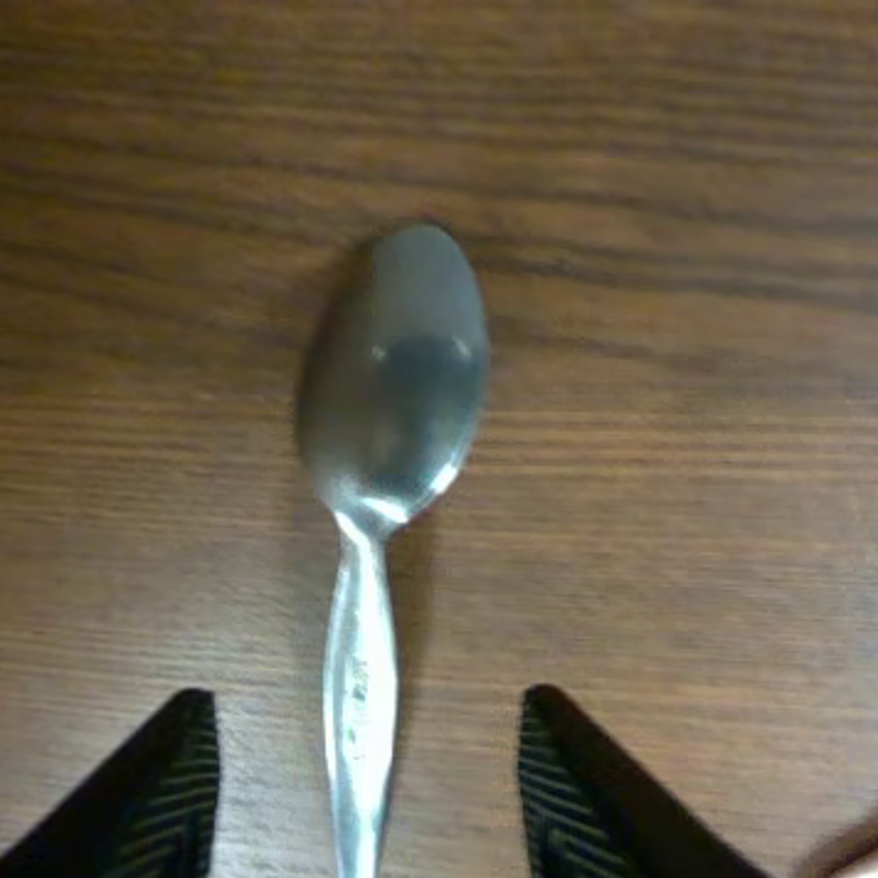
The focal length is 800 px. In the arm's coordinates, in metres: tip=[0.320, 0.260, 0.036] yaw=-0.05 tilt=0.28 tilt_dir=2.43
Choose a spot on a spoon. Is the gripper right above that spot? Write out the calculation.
Spoon: at (398, 366)
Spot straight below the gripper: (426, 573)
Error right in the picture ~ -0.003 m
Error up in the picture ~ 0.037 m
Picture right, in the arm's axes = (cos(yaw), sin(yaw)) = (cos(-0.05), sin(-0.05)) = (0.999, -0.050)
Picture up, in the arm's axes = (-sin(yaw), cos(yaw)) = (0.050, 0.999)
Move = error right * picture right + error up * picture up = -0.003 * (0.999, -0.050) + 0.037 * (0.050, 0.999) = (-0.001, 0.037) m
New position = tip + move = (0.320, 0.260) + (-0.001, 0.037) = (0.319, 0.297) m
Length of the move = sqrt((-0.001)**2 + 0.037**2) = 0.037 m
Lined up (within 0.02 m)? 0.037 >= 0.02, so no
